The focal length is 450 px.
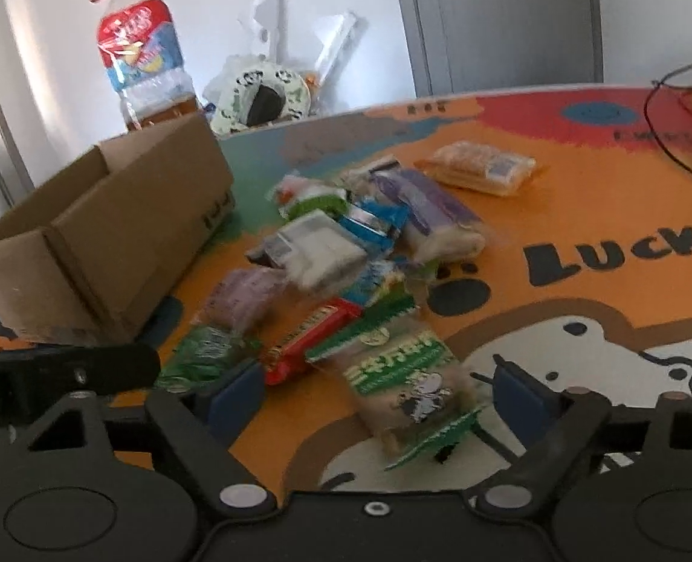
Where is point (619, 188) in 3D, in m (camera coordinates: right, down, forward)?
(0.218, -0.073, 0.309)

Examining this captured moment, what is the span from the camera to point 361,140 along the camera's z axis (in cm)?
50.5

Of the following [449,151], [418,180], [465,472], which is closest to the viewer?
[465,472]

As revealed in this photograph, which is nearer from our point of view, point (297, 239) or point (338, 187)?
point (297, 239)

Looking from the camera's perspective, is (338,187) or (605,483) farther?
(338,187)

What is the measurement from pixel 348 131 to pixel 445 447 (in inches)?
17.55

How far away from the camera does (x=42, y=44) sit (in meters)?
1.95

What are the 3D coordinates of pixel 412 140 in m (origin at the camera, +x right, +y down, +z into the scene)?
(0.071, -0.152, 0.471)

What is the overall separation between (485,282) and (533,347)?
0.196 ft

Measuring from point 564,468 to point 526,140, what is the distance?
418 millimetres

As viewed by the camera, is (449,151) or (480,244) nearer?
(480,244)

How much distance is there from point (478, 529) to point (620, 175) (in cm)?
36.5

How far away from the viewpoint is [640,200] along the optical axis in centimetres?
28.9

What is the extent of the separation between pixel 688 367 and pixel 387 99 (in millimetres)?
1988

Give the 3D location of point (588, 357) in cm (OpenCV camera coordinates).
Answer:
(11.9, 3.9, 19.9)

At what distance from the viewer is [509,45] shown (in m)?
1.70

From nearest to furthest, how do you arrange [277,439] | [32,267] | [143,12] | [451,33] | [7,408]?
[7,408], [277,439], [32,267], [143,12], [451,33]

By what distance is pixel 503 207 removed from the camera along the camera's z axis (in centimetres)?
32.5

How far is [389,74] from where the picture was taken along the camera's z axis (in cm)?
188.0

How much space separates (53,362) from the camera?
12.7 cm

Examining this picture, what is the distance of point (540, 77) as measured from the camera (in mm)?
1765

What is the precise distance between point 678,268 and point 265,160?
17.73 inches

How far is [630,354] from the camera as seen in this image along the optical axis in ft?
0.63
